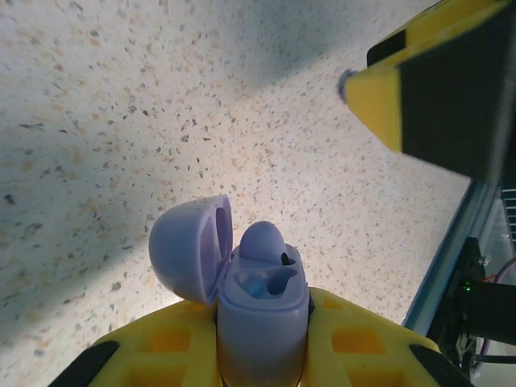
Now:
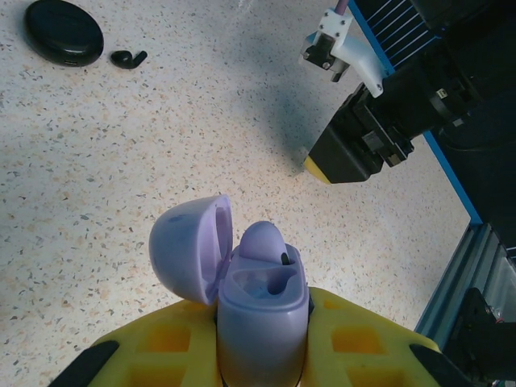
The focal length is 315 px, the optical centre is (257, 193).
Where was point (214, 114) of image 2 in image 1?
out of view
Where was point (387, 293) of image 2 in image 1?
[397, 255]
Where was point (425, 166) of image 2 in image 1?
hidden
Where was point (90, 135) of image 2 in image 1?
out of view
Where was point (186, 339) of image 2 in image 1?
on the gripper
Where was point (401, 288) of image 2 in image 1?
[411, 246]
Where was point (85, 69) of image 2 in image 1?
out of view
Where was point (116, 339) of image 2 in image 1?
on the gripper
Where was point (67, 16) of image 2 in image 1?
out of view
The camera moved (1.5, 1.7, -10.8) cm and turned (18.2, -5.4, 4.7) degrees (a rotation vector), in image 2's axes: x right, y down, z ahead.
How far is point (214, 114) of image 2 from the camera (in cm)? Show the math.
Same point in image 1: out of view, so can't triangulate
Depth by eye ≈ 29.4 cm
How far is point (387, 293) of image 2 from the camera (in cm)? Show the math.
Same point in image 1: (397, 255)
Lens distortion: small
Corrected for the turn = (397, 255) rotated by (-18.2, 5.4, -4.7) degrees = (465, 361)
Shift in x = 465 − 387 = 78 px
Pixels from centre = 465 − 257 = 208 px
Depth = (focal length × move right − pixels from centre × move ahead) ÷ shift = (315 × 1.5 − 208 × (-10.8)) ÷ 78 = (472.5 − (-2246.4)) ÷ 78 = 2718.9 ÷ 78 = 34.9 cm
